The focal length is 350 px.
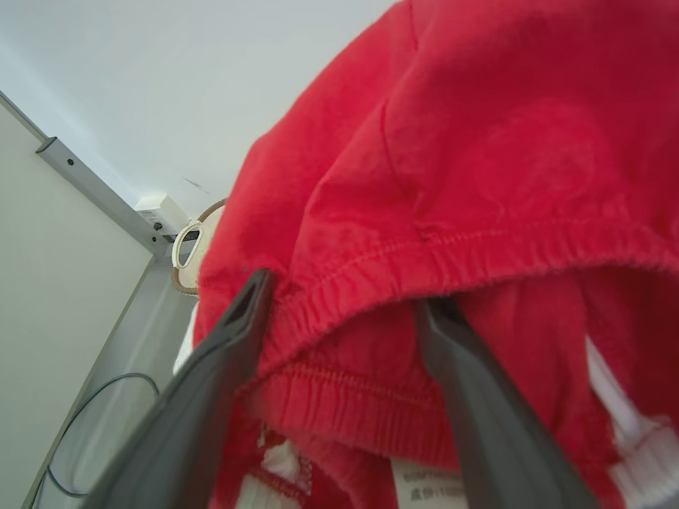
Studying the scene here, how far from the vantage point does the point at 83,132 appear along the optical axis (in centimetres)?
58.1

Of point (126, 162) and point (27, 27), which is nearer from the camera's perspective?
point (27, 27)

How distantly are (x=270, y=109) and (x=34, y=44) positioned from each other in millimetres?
360

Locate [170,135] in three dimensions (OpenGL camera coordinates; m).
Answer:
(-0.272, 0.191, -0.553)

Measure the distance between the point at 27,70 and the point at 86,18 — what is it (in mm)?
150

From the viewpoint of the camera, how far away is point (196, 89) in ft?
1.614

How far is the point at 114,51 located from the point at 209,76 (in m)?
0.139

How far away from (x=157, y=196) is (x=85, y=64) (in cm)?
22.9

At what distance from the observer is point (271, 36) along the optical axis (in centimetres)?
42.7

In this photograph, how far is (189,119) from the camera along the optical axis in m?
0.527

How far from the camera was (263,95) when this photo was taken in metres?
0.481

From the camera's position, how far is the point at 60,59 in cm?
49.3

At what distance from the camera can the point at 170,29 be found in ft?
1.442

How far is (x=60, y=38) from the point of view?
471 mm

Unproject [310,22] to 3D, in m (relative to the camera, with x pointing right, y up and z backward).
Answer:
(-0.035, 0.272, -0.409)

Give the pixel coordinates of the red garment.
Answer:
[520,141]
